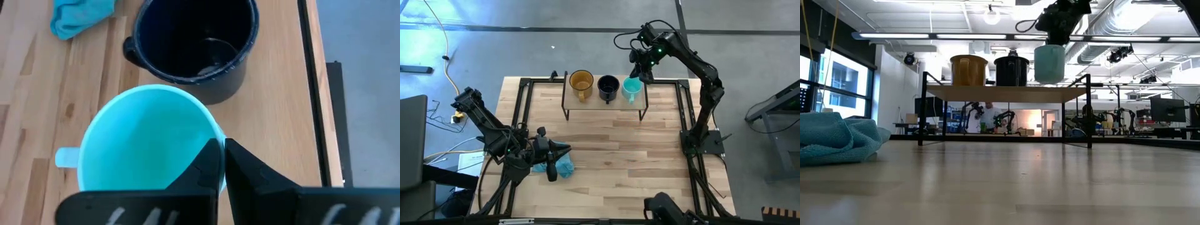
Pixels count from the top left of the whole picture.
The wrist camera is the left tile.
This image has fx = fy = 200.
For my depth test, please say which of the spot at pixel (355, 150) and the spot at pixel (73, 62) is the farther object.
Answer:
The spot at pixel (355, 150) is further.
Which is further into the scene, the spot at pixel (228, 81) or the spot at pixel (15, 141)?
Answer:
the spot at pixel (15, 141)
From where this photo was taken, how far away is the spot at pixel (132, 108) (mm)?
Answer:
I'd estimate 120 mm.
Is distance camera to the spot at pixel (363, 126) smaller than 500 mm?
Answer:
no
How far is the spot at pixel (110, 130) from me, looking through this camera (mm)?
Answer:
Depth: 118 mm.
